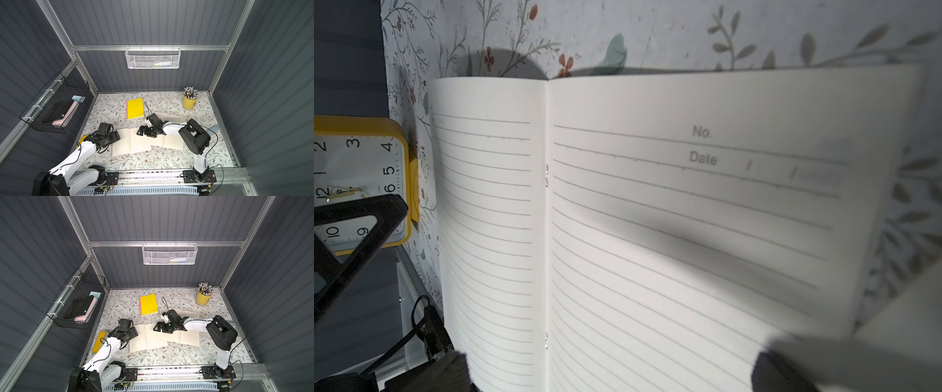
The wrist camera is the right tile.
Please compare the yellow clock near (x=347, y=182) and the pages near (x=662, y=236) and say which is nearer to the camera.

the pages

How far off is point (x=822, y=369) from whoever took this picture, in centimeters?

approximately 8.8 centimeters

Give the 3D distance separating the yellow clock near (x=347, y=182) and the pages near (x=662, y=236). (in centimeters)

approximately 37.8 centimeters

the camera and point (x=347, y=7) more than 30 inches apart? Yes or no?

no

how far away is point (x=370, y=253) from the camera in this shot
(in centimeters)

approximately 18.2 centimeters

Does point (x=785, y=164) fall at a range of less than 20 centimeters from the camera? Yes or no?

yes

